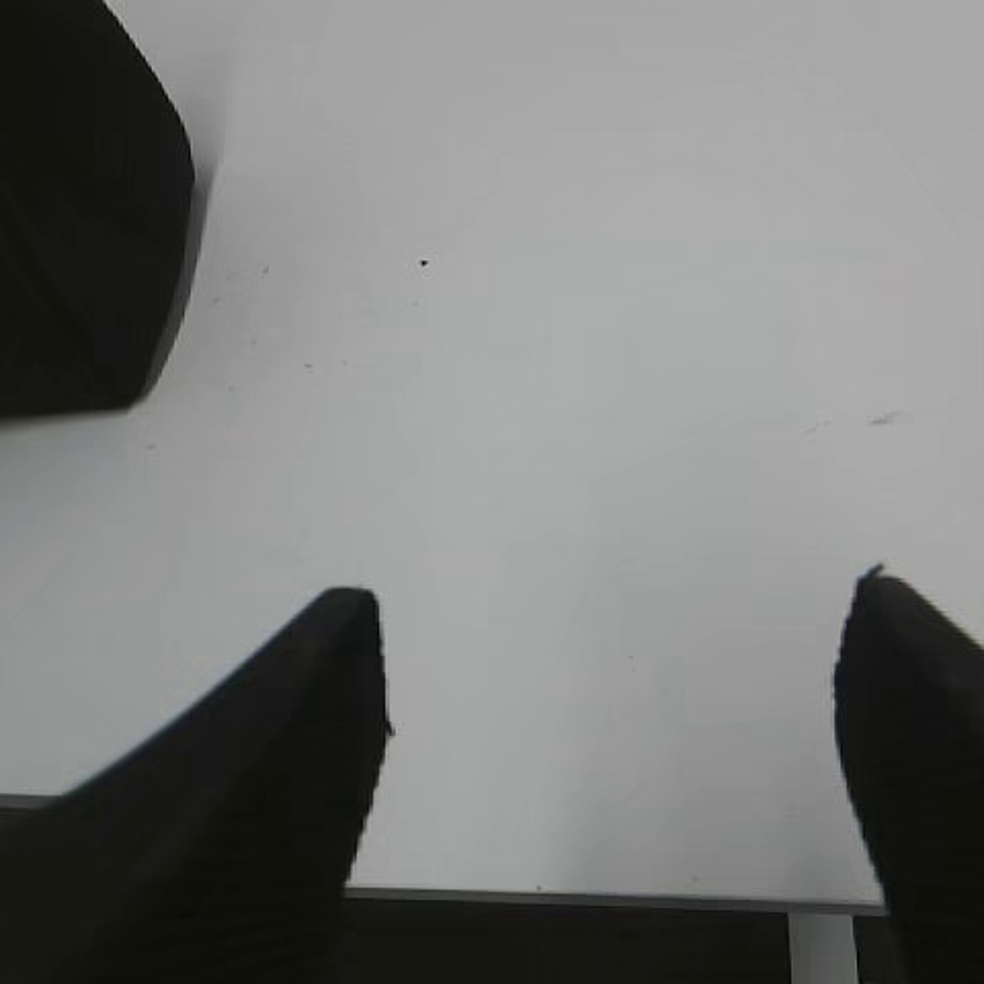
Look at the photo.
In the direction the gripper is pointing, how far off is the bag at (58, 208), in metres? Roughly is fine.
0.28

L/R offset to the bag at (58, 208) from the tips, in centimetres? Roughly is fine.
left: 20

